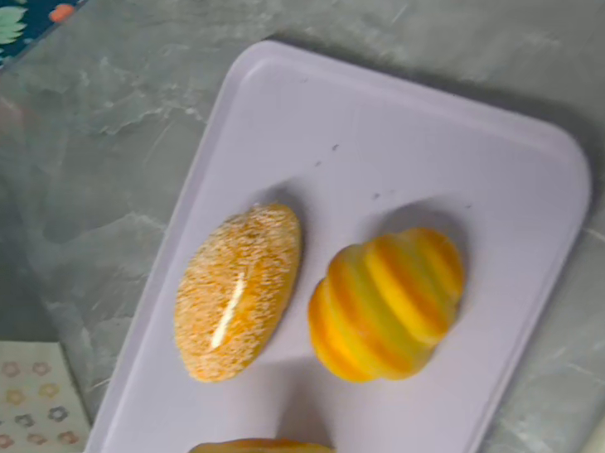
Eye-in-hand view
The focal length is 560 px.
- The bun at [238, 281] narrower than 0.11 metres? Write 1 for yes and 0 for no.
- 1
- The bun stays where it is. Does the tray at [370, 151] need to move up or down in the image to get there?
- Down.
- in this photo, which way does the tray at [370, 151] have to slide to end up at the bun: right or left?
- Left.
